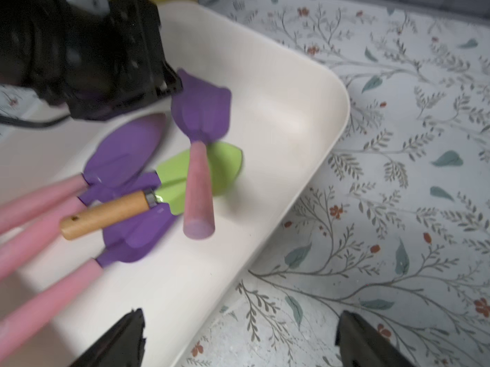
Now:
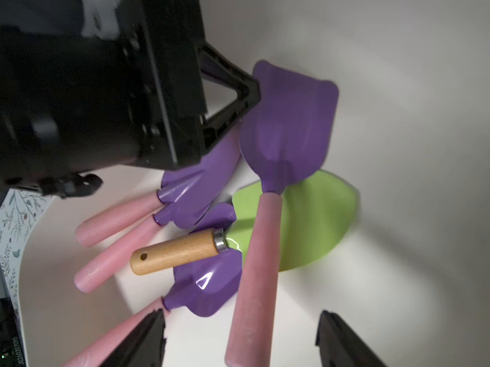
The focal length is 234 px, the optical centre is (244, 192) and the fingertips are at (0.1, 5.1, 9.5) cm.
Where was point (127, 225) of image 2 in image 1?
[44, 209]
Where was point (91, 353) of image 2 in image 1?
[10, 320]
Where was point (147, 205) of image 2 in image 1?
[71, 186]
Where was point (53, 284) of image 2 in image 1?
out of view
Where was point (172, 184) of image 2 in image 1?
[96, 168]
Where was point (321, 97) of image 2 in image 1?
[221, 95]
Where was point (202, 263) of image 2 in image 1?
[131, 225]
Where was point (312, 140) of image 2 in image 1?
[218, 120]
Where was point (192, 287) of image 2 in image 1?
[123, 246]
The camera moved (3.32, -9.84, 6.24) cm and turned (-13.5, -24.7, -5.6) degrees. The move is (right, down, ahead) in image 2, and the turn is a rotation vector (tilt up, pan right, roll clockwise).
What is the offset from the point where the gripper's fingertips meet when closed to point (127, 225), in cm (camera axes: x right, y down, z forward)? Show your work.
Match in image 1: (44, 209)
Lens distortion: small
Corrected for the turn = (44, 209) rotated by (13.5, 24.7, 5.6) degrees = (178, 144)
Disparity in y = 144 - 225 = -81 px
Pixels from centre = 144 - 192 = -48 px
Depth = (focal length * move down - pixels from centre * move ahead) / disparity = (234 * (-9.84) - (-48) * 6.24) / (-81) = (-2302.56 - (-299.52)) / (-81) = -2003.04 / (-81) = 24.7 cm
Right of the camera ~ -12.3 cm
Down from the camera ~ 3.3 cm
From the fingertips = (right, down, depth) - fingertips = (-12.3, 3.3, 24.7) - (0.1, 5.1, 9.5) = (-12.4, -1.8, 15.2) cm
Would closing now pinch that exact spot? no
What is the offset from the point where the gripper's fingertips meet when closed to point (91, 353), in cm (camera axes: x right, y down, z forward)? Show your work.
Match in image 1: (10, 320)
Lens distortion: small
Corrected for the turn = (10, 320) rotated by (13.5, 24.7, 5.6) degrees = (161, 222)
Disparity in y = 222 - 353 = -131 px
Pixels from centre = 222 - 192 = 30 px
Depth = (focal length * move down - pixels from centre * move ahead) / disparity = (234 * (-9.84) - 30 * 6.24) / (-131) = (-2302.56 - 187.2) / (-131) = -2489.76 / (-131) = 19.0 cm
Right of the camera ~ -12.4 cm
Down from the camera ~ 12.2 cm
From the fingertips = (right, down, depth) - fingertips = (-12.4, 12.2, 19.0) - (0.1, 5.1, 9.5) = (-12.5, 7.1, 9.5) cm
Would closing now pinch that exact spot? no
